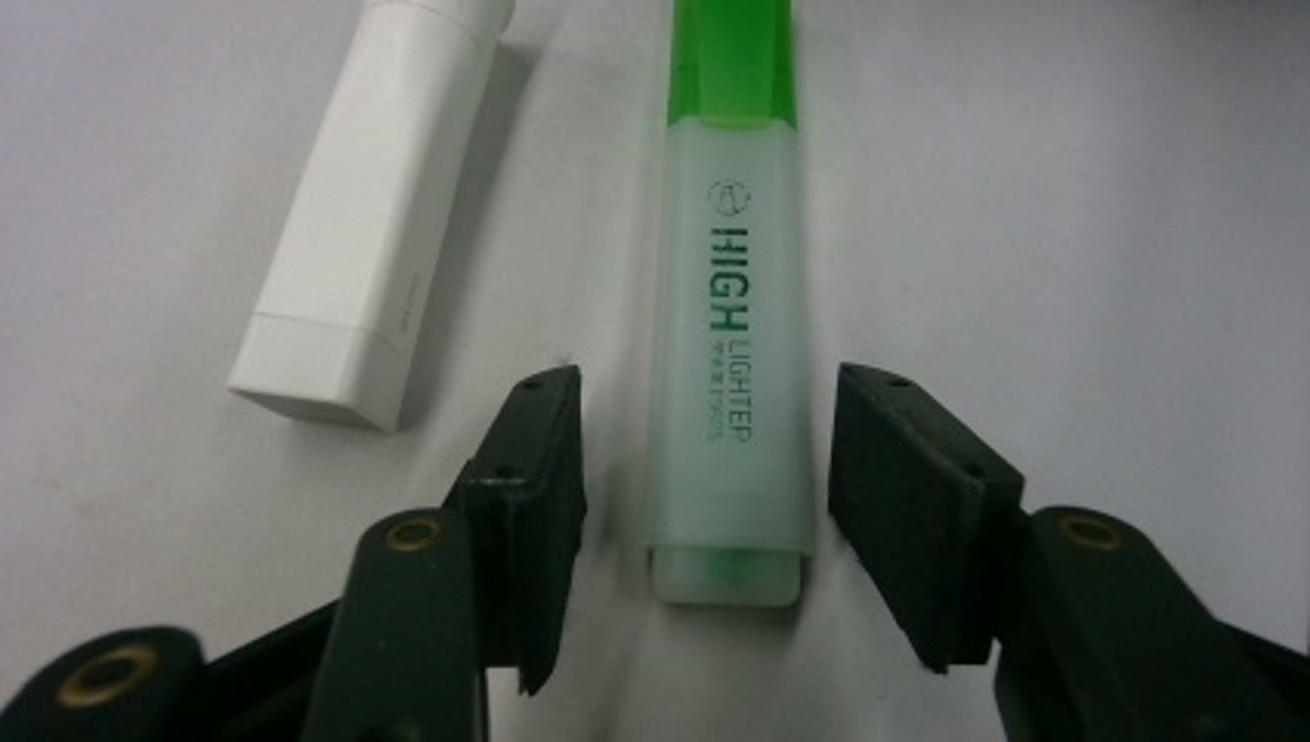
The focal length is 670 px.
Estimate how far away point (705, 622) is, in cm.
10.6
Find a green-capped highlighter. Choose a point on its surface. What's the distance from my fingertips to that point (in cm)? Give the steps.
Where the fingertips would meet: pixel (712, 415), depth ≈ 11.4 cm
Green-capped highlighter: pixel (730, 409), depth ≈ 10.1 cm
Forward = object depth - fingertip depth = 10.1 - 11.4 = -1.3 cm
Right of the fingertips ≈ 0.2 cm
Down from the fingertips ≈ -0.2 cm
Total distance = sqrt(forward^2 + right^2 + down^2) = sqrt((-1.3)^2 + 0.2^2 + (-0.2)^2) = 1.3 cm
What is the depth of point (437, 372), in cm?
12.0
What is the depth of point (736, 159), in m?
0.12
